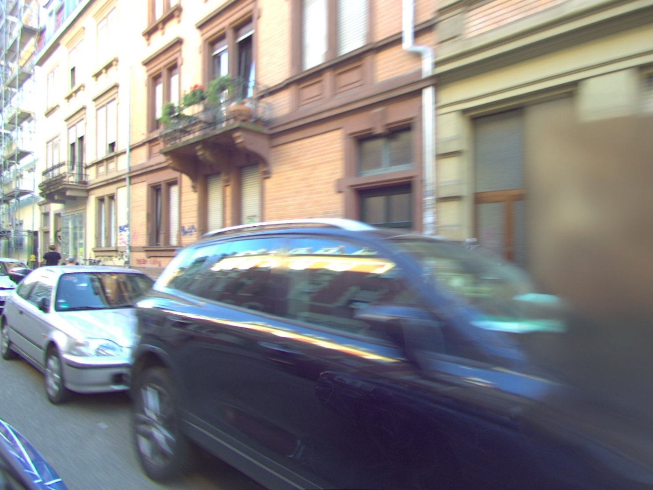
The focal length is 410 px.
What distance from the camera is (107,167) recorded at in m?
15.6

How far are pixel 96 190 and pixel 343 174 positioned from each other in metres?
12.7

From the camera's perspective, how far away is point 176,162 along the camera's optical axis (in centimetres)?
1069

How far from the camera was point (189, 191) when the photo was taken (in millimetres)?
11440

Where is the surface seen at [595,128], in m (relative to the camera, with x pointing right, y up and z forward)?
(3.29, 1.38, 4.85)

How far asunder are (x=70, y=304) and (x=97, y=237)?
1195cm

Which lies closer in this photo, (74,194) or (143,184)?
(143,184)

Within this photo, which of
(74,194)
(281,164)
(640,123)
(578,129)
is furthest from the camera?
(74,194)

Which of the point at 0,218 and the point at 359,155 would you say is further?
the point at 0,218

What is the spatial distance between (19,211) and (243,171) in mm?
21090

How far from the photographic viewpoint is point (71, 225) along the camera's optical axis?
63.7 feet

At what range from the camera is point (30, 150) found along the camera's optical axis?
2351 cm

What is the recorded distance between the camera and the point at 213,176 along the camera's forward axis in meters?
10.9

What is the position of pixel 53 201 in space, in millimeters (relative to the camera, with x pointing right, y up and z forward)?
(-12175, 1908, 18702)

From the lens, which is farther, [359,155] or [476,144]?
[359,155]

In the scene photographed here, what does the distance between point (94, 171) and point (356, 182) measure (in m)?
13.4

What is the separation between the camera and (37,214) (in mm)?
22177

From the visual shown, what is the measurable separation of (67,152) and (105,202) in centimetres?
523

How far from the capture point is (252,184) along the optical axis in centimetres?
975

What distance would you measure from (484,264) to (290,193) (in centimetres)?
695

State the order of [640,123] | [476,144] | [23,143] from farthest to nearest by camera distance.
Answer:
[23,143] > [476,144] > [640,123]

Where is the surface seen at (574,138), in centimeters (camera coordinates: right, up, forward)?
(323, 135, 517)

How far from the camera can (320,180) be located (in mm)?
7975
